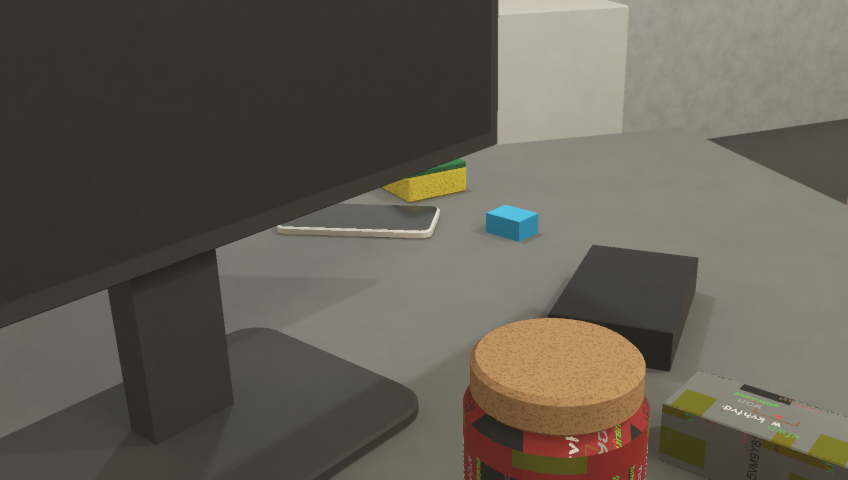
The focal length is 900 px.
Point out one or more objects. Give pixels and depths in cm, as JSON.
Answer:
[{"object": "jar", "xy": [555, 404], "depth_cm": 29.5}, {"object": "block", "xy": [512, 223], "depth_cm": 80.5}]

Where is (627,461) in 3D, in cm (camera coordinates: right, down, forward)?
(7.0, 7.6, 30.8)

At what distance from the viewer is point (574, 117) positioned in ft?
6.835

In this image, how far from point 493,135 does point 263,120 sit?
8.80 inches

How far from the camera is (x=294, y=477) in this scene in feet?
1.562

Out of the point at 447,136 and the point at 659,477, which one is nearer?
the point at 659,477

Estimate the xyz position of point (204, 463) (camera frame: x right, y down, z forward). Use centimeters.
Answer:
(-12.0, 12.2, 49.0)

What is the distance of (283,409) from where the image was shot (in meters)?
0.538

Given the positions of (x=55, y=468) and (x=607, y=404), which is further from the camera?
(x=55, y=468)

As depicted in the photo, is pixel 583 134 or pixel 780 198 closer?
pixel 780 198

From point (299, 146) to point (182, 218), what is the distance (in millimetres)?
87

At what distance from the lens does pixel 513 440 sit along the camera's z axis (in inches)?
12.00

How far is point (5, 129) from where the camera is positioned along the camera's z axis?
1.286 feet

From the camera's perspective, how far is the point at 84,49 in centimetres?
41.1

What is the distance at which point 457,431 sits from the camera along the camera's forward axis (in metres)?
0.530

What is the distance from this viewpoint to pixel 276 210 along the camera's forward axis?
524mm

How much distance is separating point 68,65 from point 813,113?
4.399m

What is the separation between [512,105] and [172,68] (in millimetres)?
1634
